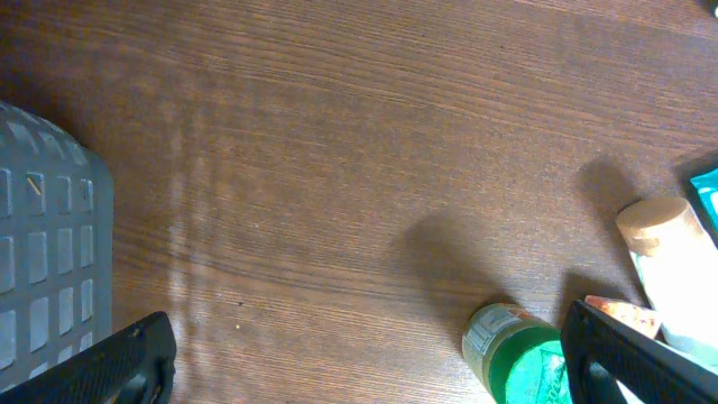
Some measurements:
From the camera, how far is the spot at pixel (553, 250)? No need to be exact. 31 cm.
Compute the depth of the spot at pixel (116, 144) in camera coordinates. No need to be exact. 29 cm.
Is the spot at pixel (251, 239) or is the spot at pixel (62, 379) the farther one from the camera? The spot at pixel (251, 239).
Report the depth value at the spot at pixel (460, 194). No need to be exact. 31 cm.
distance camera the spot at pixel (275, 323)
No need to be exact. 30 cm.
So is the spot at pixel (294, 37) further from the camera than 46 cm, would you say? No.
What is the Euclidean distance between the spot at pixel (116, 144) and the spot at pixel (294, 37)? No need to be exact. 17 cm.
